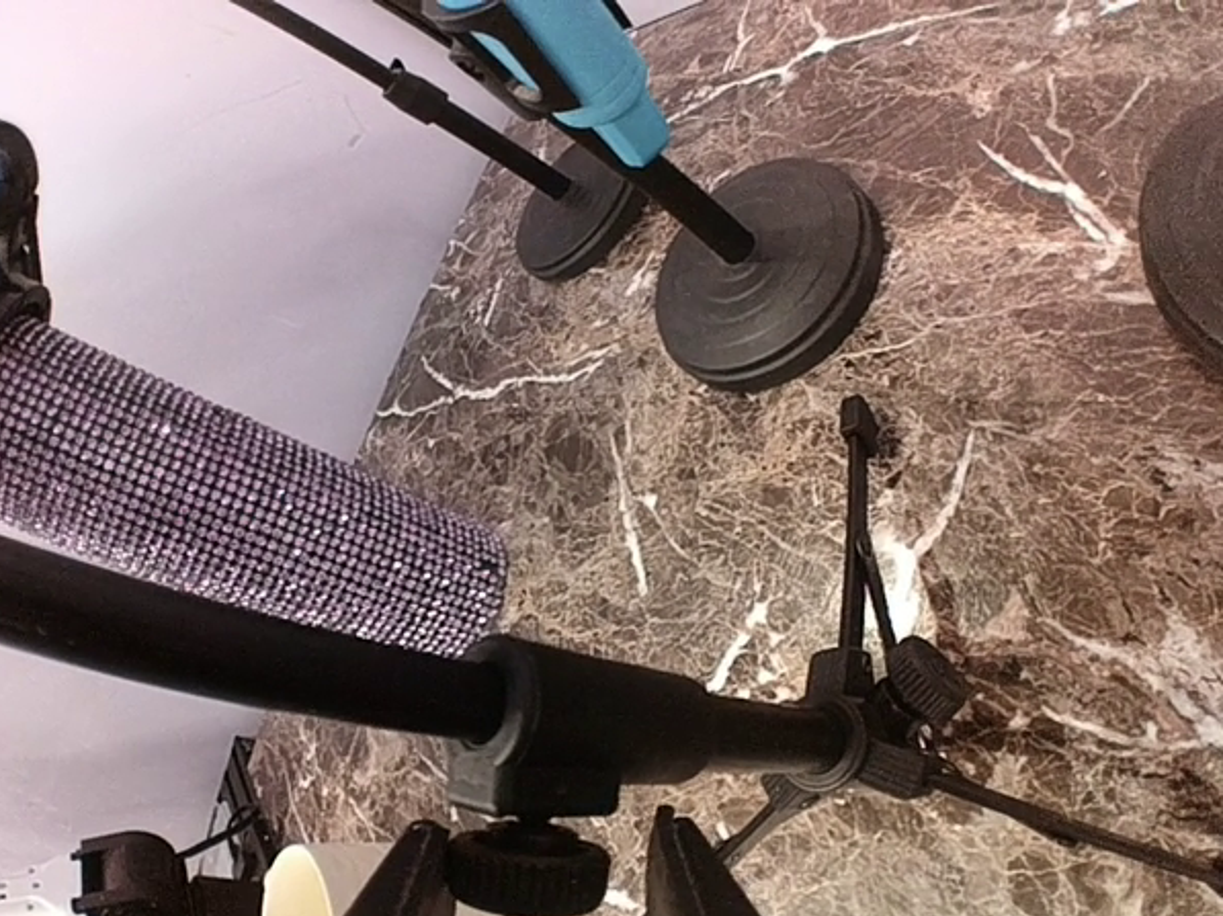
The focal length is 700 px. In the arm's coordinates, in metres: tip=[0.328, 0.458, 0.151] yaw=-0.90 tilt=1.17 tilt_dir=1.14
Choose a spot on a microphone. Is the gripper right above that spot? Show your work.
Microphone: at (78, 449)
Going straight down, the gripper lands at: (550, 850)
Gap right in the picture ≈ -0.036 m
Gap up in the picture ≈ 0.055 m
Picture right, in the arm's axes = (cos(yaw), sin(yaw)) = (cos(-0.90), sin(-0.90)) = (0.622, -0.783)
Picture up, in the arm's axes = (-sin(yaw), cos(yaw)) = (0.783, 0.622)
Move = gap right × picture right + gap up × picture up = -0.036 × (0.622, -0.783) + 0.055 × (0.783, 0.622) = (0.021, 0.062) m
Target = tip + move = (0.328, 0.458) + (0.021, 0.062) = (0.349, 0.520) m
Length of the move = √(0.021² + 0.062²) = 0.065 m
Lined up (within 0.02 m)? 0.065 ≥ 0.02, so no
